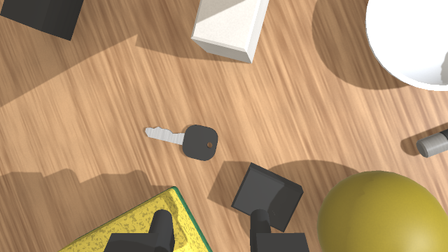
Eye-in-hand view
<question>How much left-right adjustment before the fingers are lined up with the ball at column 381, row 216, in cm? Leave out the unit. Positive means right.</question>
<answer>7.9</answer>
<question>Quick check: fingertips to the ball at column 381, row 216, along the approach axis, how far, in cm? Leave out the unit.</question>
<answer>0.8</answer>
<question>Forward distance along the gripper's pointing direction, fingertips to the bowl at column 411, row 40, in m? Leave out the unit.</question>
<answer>0.092</answer>
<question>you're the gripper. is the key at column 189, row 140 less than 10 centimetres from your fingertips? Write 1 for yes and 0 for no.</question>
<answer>1</answer>
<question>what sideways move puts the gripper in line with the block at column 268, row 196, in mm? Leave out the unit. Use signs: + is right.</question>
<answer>32</answer>
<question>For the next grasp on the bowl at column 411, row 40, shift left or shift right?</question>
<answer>right</answer>
